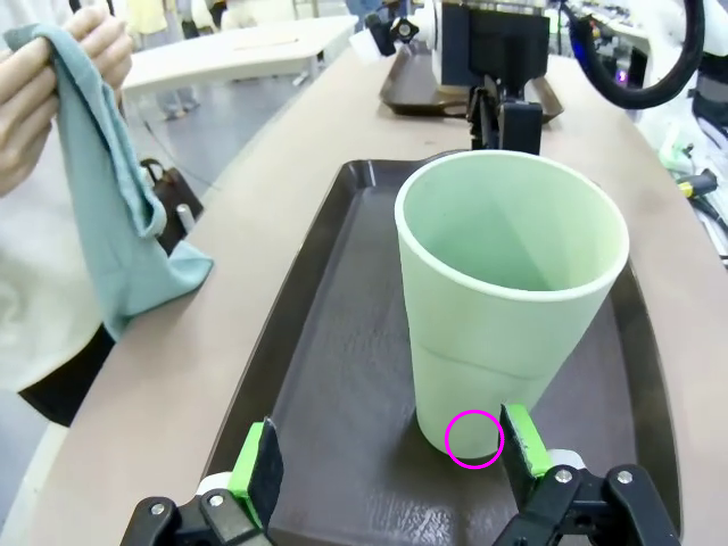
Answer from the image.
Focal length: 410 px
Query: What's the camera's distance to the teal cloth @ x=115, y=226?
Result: 10.5 in
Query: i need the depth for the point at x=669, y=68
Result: 24.7 in
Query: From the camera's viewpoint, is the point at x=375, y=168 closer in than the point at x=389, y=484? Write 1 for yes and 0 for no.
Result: 0
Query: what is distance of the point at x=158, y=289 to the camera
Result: 12.6 in
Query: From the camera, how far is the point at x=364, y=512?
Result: 8.5 in
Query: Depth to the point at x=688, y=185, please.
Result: 24.7 in
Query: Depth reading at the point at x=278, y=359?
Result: 11.0 in
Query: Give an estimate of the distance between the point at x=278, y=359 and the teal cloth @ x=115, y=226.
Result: 6.3 in
